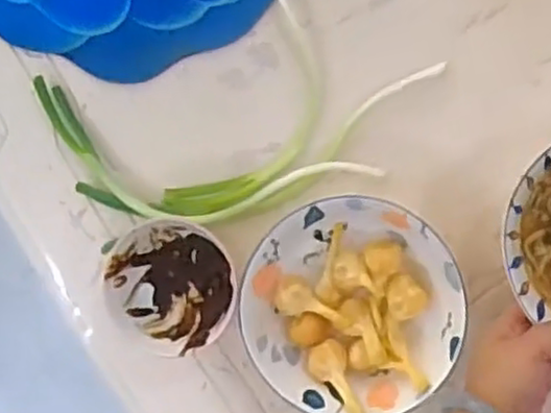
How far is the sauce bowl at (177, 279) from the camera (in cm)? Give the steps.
Opposite edges: (168, 219), (168, 356)
True size ≈ 11.5 cm
Size in pixels = 356 − 219 = 137 px
Focal length ≈ 730 px
Depth = focal length × true size ÷ size in pixels = 730 × 11.5 ÷ 137 = 61.3 cm
